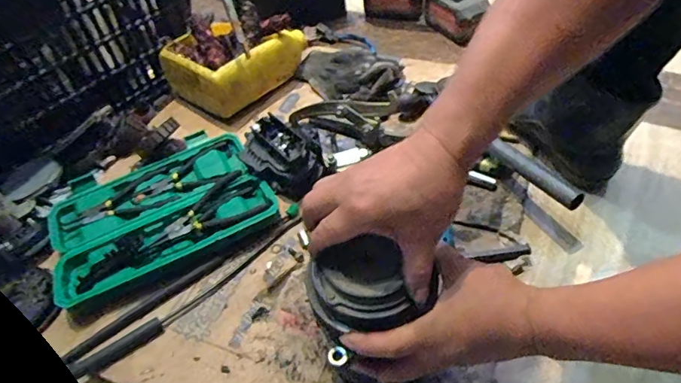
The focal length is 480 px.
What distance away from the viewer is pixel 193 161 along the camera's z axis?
74.2 cm

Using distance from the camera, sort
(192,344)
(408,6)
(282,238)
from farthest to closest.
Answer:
(408,6), (282,238), (192,344)

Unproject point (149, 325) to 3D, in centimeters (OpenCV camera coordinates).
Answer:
(-22.9, 16.1, 57.4)

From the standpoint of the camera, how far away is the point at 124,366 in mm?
549

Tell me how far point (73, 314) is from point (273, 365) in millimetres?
255

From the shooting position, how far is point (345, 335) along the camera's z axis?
38.9 cm

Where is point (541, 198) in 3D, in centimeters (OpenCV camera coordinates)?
(27.5, 0.9, 65.3)

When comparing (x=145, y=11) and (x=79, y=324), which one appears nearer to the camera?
(x=79, y=324)

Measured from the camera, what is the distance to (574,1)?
0.991 ft

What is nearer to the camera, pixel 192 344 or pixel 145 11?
pixel 192 344

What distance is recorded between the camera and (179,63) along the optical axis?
806 millimetres

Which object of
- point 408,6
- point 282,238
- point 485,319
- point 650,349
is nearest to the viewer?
point 650,349

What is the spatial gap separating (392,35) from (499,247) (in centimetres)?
56.4

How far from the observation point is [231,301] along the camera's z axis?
598 millimetres

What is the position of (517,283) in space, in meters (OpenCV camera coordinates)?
(0.138, 0.072, 0.372)

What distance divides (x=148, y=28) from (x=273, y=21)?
0.823ft

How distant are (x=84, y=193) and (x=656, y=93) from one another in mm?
775

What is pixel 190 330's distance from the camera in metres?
0.573

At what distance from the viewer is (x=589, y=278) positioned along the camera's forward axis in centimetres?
57.7

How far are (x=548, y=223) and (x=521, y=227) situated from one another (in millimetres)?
39

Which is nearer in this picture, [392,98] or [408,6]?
[392,98]

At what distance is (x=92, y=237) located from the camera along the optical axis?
66.3 cm

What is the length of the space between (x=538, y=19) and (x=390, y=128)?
470mm
